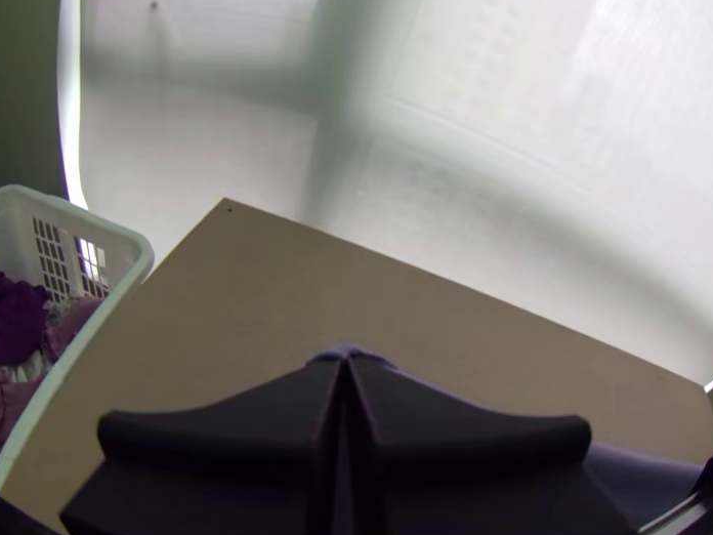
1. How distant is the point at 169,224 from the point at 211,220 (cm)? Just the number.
23.1
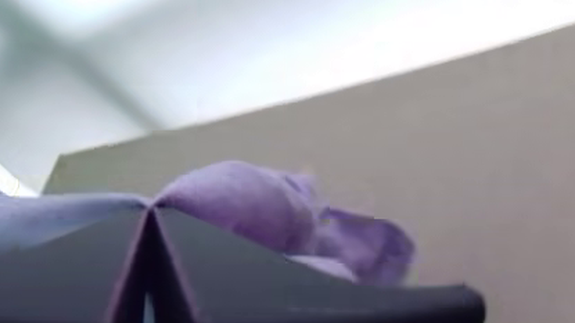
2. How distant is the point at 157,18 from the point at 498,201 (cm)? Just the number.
43.9
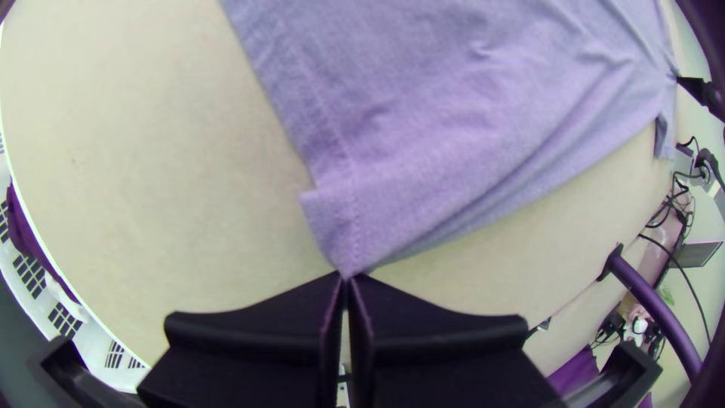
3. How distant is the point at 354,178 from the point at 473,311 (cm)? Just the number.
16.0
